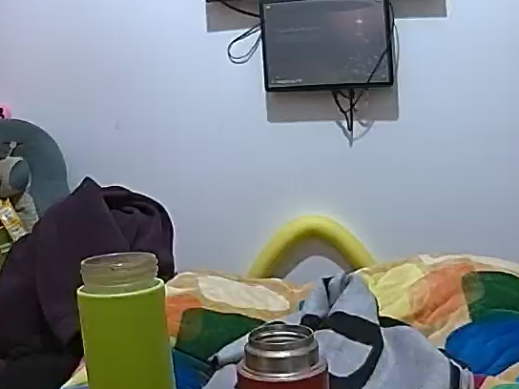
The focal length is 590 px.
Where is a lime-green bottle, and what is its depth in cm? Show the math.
Position in the image: (125, 334)
Edge pixels: (89, 383), (173, 373)
Apparent span = sqrt((173 - 89)**2 + (383 - 373)**2) = 85 px
Real span ~ 6.0 cm
Depth = focal length * real span / apparent span = 590 * 6.0 / 85 = 41.6 cm
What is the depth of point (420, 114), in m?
1.76
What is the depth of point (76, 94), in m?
1.99
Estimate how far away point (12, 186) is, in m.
1.91
